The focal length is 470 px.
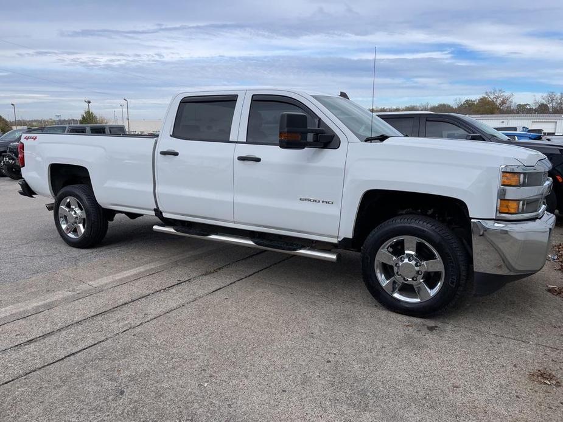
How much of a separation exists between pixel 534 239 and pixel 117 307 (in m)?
3.68

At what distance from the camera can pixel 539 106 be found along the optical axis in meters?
63.9

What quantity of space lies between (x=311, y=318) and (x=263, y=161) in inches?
63.2

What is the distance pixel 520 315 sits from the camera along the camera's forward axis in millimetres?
4297

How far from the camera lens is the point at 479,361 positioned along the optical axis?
11.3 feet

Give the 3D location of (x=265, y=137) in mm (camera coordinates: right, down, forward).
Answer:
(-163, -753, 4816)

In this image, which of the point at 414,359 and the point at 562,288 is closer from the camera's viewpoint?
the point at 414,359

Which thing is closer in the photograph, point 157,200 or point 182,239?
point 157,200

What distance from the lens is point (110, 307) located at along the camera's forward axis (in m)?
4.40

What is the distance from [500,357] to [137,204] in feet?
13.9

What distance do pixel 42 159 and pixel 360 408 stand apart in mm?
5617

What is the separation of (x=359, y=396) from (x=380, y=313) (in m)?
1.40

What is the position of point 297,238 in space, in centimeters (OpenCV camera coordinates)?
(16, 28, 482)

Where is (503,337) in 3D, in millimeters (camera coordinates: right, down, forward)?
(1819, 1037, 3850)

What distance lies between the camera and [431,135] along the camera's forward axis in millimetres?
8273

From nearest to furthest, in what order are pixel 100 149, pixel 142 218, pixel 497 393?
pixel 497 393 → pixel 100 149 → pixel 142 218

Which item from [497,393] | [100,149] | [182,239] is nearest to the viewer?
[497,393]

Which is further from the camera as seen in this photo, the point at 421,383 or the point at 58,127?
the point at 58,127

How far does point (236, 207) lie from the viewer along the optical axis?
4.94 m

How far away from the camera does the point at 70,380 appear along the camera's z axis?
318 cm

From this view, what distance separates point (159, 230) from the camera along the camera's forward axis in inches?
221

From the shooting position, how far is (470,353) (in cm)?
357

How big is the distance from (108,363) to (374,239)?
2405 mm
